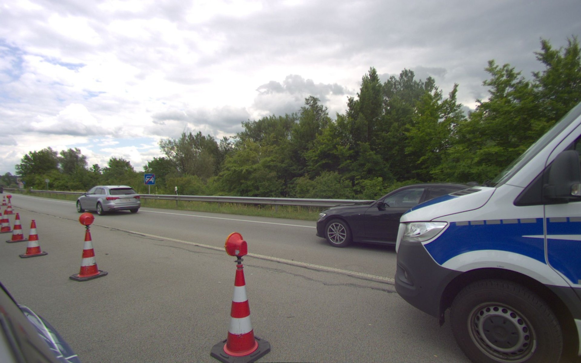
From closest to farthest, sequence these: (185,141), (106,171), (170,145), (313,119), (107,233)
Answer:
(107,233) → (313,119) → (170,145) → (185,141) → (106,171)

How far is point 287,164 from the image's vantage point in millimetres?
21254

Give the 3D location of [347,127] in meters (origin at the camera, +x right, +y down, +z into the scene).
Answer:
(3.70, -3.12, 18.28)

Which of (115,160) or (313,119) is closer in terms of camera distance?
(313,119)

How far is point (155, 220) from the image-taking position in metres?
12.7

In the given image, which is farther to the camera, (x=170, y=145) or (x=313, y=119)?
(x=170, y=145)

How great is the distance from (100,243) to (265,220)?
570 centimetres

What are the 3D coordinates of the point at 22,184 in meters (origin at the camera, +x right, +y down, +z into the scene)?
(-53.24, 0.79, 60.98)

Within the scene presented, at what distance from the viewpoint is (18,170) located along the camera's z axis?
7000 cm

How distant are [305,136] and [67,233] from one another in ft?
49.8

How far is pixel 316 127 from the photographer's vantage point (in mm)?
20950

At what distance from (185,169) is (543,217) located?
5326 cm

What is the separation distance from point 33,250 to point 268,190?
517 inches

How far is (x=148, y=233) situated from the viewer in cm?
945

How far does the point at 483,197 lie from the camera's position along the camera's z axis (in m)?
2.37

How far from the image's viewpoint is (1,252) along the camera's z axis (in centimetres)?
660

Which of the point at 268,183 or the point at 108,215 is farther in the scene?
the point at 268,183

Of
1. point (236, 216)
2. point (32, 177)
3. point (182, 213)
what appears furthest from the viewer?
point (32, 177)

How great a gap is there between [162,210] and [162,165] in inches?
1401

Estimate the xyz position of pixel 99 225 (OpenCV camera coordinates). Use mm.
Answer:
(-7043, 1656, 11384)

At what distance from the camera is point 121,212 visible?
13904 millimetres

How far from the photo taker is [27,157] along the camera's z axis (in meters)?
71.3

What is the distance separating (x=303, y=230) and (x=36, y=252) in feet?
21.6
